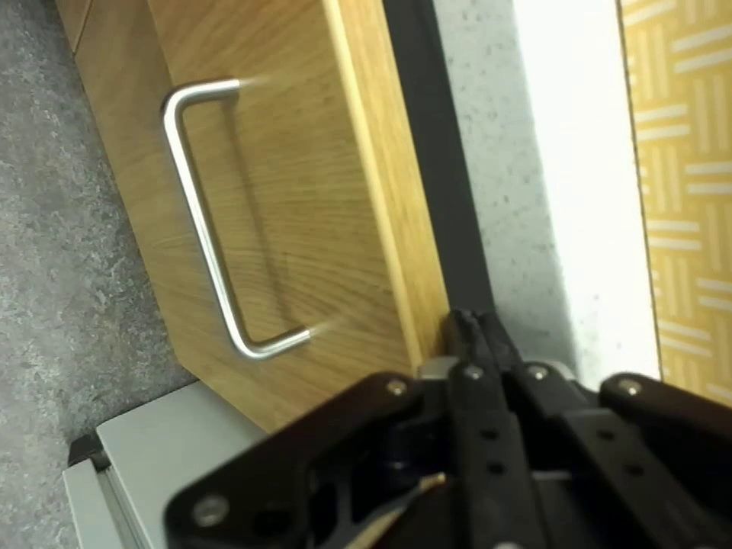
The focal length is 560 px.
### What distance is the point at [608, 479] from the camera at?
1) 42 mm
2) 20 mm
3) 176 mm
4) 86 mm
4

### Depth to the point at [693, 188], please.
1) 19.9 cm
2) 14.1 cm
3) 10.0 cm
2

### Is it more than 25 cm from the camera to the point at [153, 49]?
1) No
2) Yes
2

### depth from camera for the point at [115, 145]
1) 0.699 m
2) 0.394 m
1

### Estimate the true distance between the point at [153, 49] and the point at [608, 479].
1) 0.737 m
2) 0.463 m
2

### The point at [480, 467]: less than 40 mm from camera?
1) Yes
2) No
2

